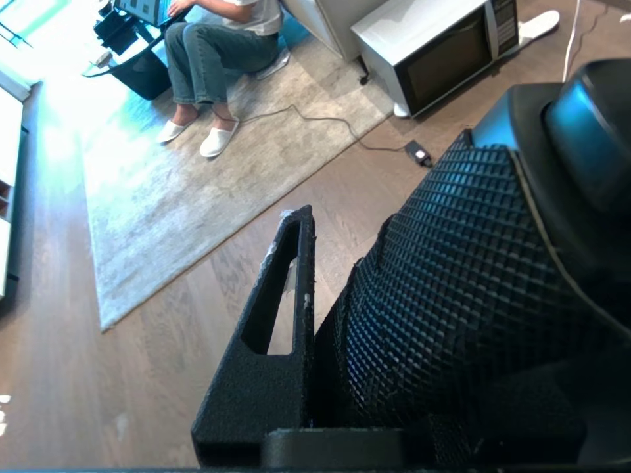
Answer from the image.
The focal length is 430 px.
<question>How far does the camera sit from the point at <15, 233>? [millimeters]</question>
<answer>About 2747 mm from the camera.</answer>
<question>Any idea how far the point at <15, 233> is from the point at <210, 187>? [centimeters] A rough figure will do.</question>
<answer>~158 cm</answer>
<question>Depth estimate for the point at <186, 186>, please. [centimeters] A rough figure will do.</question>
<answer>216 cm or so.</answer>
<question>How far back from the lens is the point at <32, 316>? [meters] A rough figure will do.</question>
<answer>Maybe 2.20 m.</answer>
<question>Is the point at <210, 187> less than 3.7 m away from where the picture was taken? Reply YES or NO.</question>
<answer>YES.</answer>
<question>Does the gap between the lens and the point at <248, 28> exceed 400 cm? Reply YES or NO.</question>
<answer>NO.</answer>
